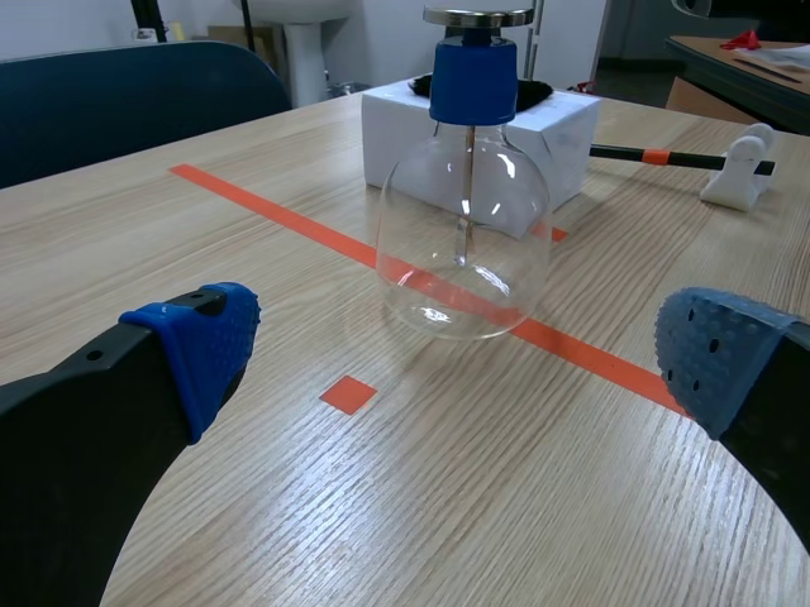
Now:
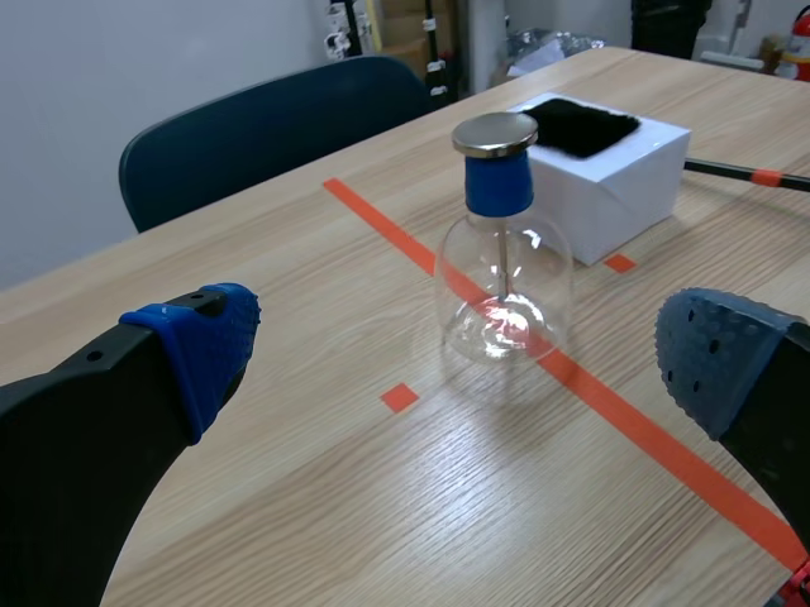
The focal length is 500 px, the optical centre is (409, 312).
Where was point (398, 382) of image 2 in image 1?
[340, 376]
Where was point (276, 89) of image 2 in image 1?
[92, 59]
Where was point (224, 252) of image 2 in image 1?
[26, 243]
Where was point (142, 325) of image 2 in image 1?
on the gripper
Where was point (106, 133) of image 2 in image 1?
out of view
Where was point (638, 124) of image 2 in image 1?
[551, 91]
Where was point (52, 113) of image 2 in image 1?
out of view
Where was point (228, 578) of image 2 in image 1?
out of view
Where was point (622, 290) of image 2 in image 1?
[566, 256]
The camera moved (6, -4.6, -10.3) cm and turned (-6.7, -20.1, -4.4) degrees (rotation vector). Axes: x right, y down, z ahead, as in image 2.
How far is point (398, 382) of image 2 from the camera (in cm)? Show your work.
In image 1: (340, 376)
Lens distortion: small
Corrected for the turn = (340, 376) rotated by (6.7, 20.1, 4.4) degrees = (515, 318)
Disparity in x = 515 - 398 = 117 px
Pixels from centre = 515 - 409 = 106 px
Depth = (focal length * move right - pixels from centre * move ahead) / disparity = (500 * 6 - 106 * (-10.3)) / 117 = (3000 - (-1091.8)) / 117 = 4091.8 / 117 = 35.0 cm
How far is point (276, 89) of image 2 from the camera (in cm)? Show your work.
In image 1: (92, 59)
Lens distortion: small
Corrected for the turn = (92, 59) rotated by (6.7, 20.1, 4.4) degrees = (308, 6)
Disparity in y = 6 - 89 = -83 px
Pixels from centre = 6 - 312 = -306 px
Depth = (focal length * move down - pixels from centre * move ahead) / disparity = (500 * (-4.6) - (-306) * (-10.3)) / (-83) = (-2300 - 3151.8) / (-83) = -5451.8 / (-83) = 65.7 cm
